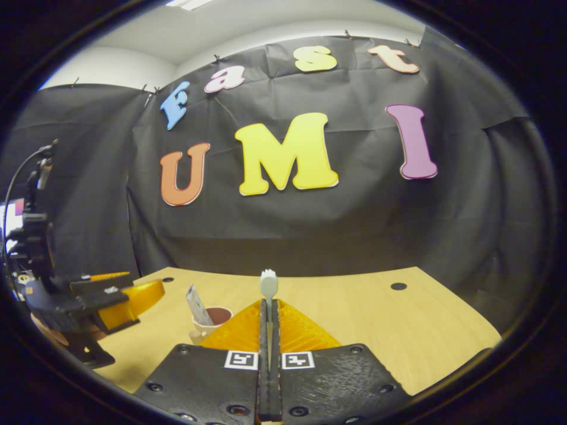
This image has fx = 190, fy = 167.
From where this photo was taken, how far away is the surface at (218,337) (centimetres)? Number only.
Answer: 8.0
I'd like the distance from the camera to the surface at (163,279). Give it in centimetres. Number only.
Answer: 61.1
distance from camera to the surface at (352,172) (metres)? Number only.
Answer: 0.565
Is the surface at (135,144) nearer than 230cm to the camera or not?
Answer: yes
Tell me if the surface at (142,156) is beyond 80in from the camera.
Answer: no
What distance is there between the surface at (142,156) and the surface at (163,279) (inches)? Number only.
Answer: 33.7
